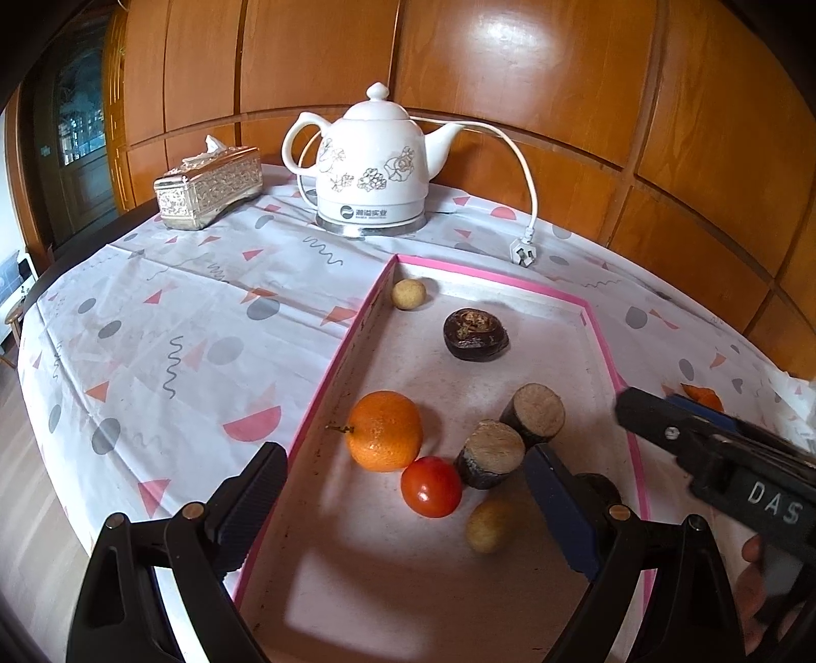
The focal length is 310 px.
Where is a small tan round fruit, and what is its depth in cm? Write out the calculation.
Location: (409, 293)
Opposite edges: (391, 294), (426, 294)
Size in pixels = 426 - 391 = 35 px
Physical size ≈ 2.8 cm
Depth = focal length × physical size / size in pixels = 310 × 2.8 / 35 = 24.8 cm
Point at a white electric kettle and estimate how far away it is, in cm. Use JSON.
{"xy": [375, 167], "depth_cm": 30.3}
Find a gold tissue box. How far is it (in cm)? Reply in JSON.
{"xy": [219, 178], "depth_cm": 36.5}
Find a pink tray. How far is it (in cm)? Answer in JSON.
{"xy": [347, 576], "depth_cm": 11.7}
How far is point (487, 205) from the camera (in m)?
0.41
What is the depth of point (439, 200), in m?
0.43
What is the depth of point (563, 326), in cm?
26.4
